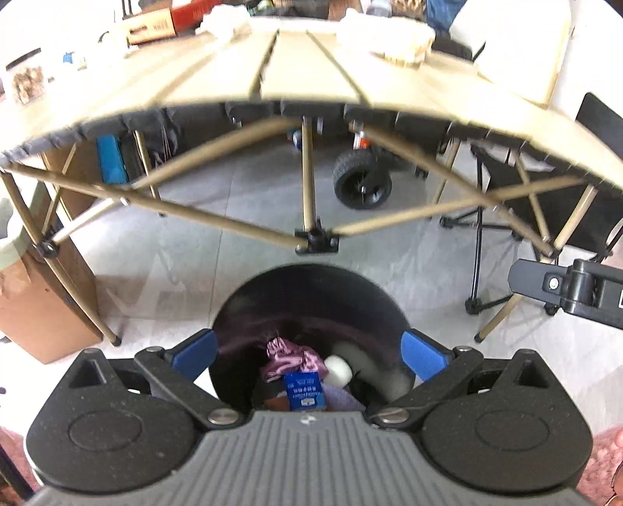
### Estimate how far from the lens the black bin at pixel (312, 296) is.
roughly 390 mm

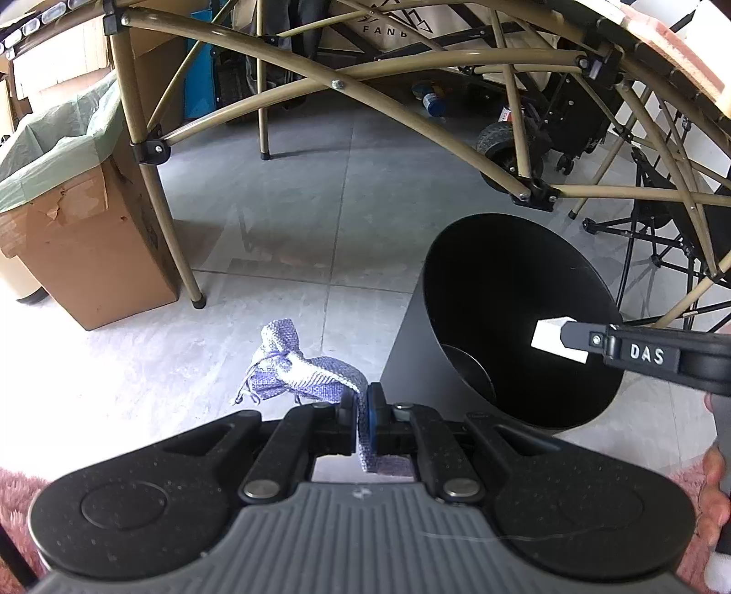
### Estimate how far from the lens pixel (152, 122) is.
roughly 281 mm

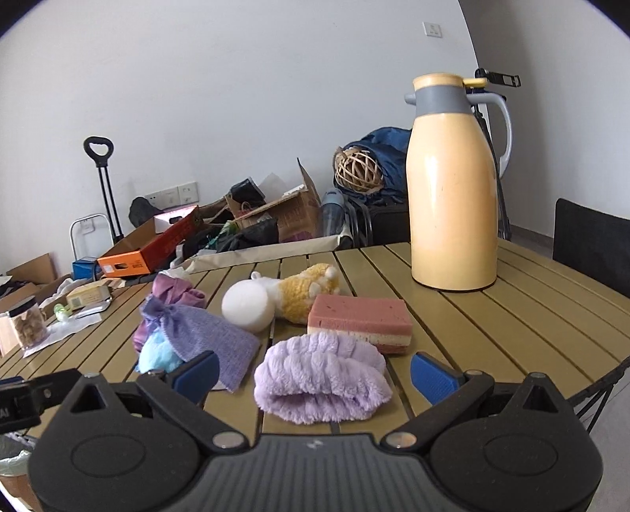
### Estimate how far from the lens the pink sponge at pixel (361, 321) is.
roughly 265 mm

